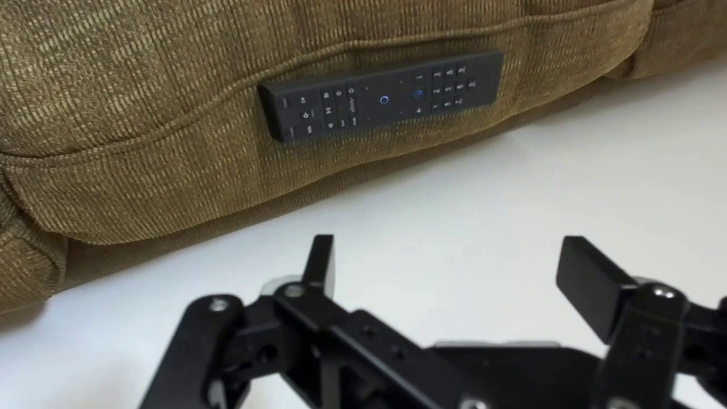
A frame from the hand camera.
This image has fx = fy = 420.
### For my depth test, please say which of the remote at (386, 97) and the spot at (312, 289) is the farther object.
the remote at (386, 97)

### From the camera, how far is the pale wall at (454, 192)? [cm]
approx. 47.5 centimeters

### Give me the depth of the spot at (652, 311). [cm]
approx. 10.3 centimeters

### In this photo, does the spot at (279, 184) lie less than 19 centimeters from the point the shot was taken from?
no

